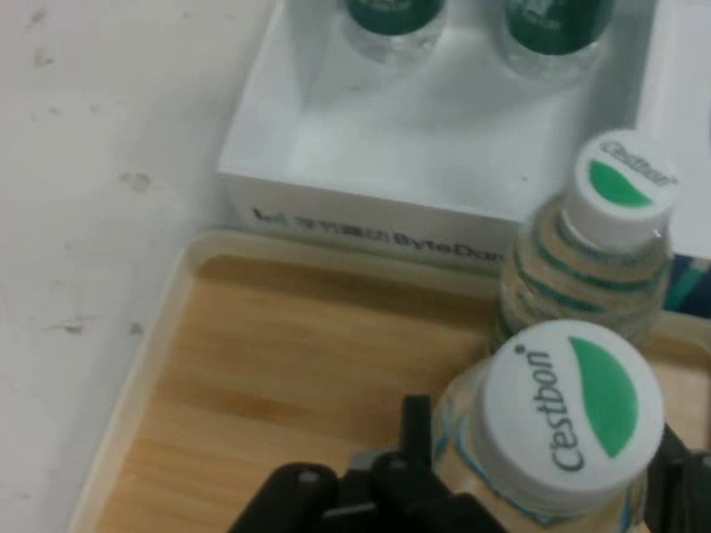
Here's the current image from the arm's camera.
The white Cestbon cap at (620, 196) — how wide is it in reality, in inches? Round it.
~1 inch
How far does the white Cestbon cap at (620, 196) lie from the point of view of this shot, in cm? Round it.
~22 centimetres
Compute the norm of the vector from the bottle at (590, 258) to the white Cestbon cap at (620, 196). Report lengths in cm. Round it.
~3 centimetres
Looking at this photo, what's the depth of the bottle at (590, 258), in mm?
~245 millimetres
